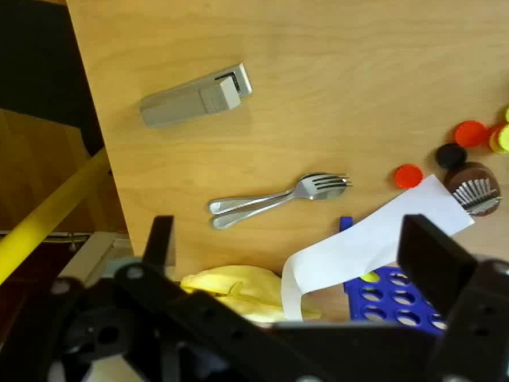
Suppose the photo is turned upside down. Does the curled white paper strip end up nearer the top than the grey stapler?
yes

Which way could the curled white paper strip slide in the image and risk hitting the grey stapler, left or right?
left

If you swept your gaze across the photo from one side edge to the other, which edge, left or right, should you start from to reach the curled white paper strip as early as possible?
right

